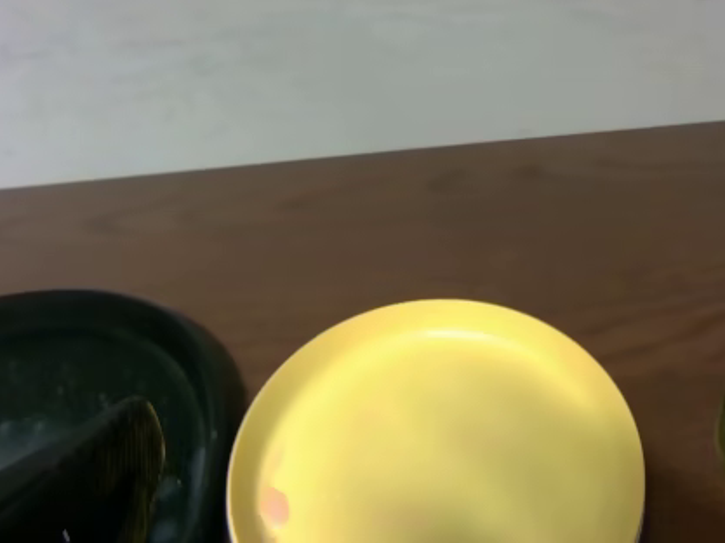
Q: Left or right of the claw is the black tray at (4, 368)?
A. right
B. left
A: B. left
Q: Please find the distance between the yellow plate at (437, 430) and the gripper's fingertips.
A. 101 mm
B. 49 mm
C. 209 mm
A: C. 209 mm
